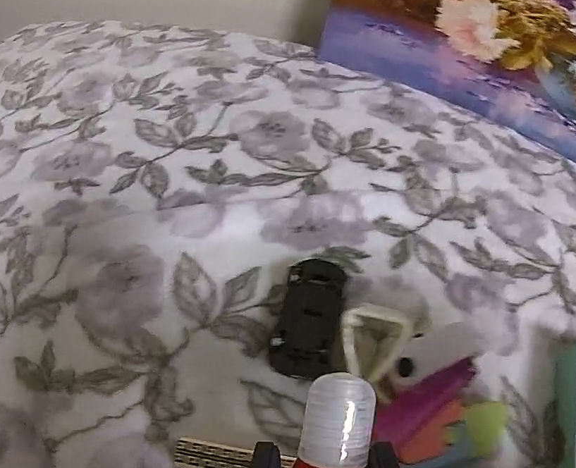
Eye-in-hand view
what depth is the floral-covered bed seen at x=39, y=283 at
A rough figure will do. Approx. 247mm.
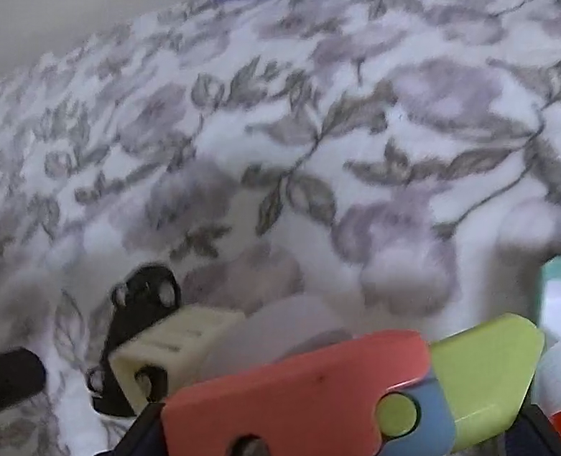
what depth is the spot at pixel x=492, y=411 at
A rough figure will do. Approx. 89mm.
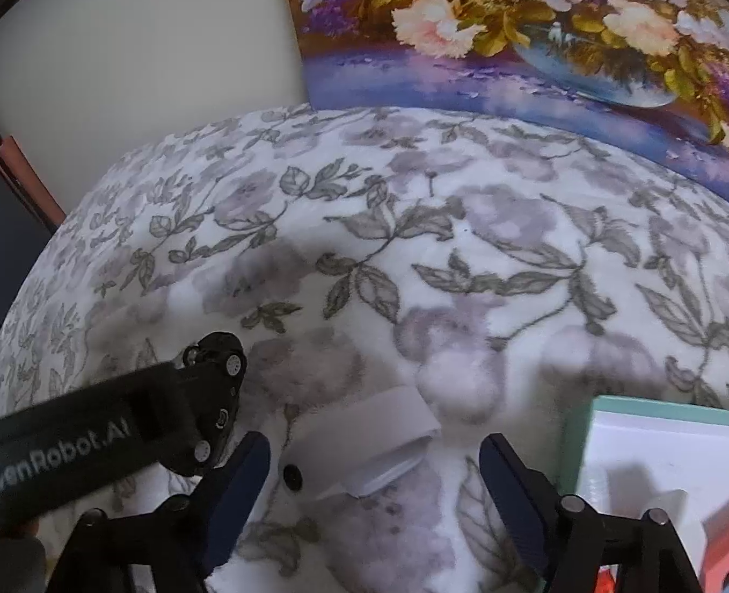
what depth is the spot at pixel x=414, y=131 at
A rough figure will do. Approx. 274mm.
